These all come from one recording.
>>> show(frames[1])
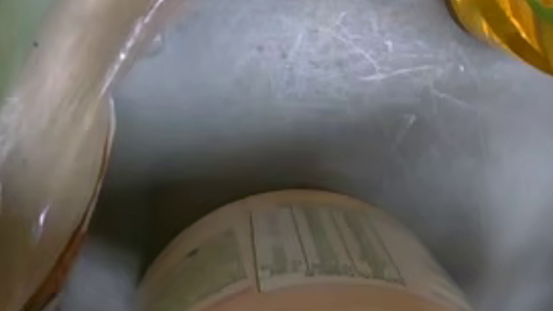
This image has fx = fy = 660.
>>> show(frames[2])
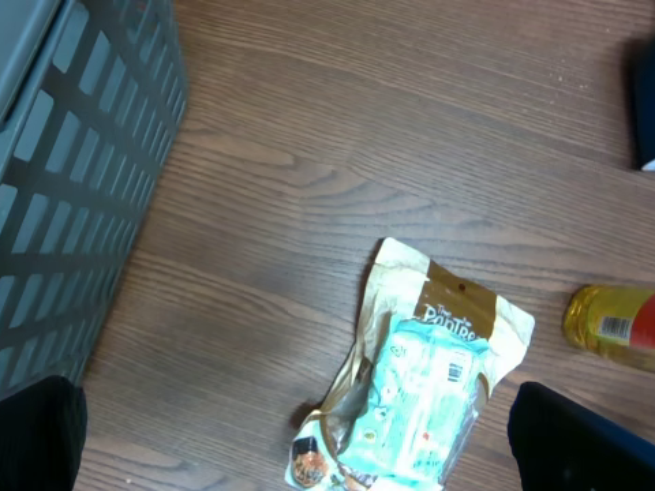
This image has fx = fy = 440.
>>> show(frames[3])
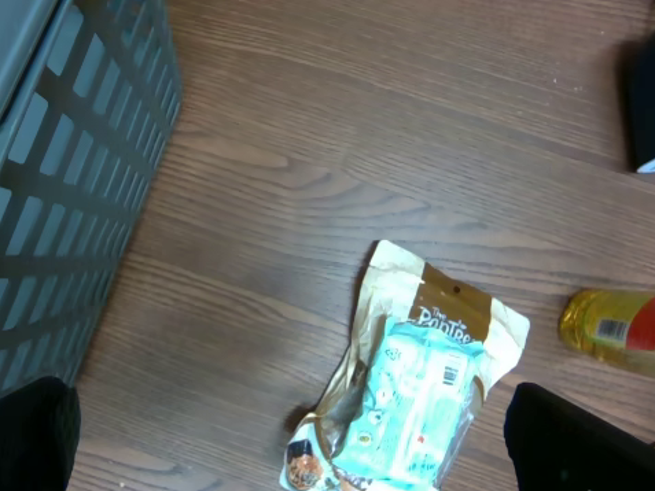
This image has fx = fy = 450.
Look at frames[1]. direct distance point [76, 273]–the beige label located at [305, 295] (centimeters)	6.4
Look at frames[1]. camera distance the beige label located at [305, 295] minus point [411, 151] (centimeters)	-4.5
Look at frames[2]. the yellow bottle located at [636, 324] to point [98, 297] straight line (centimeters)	40.1
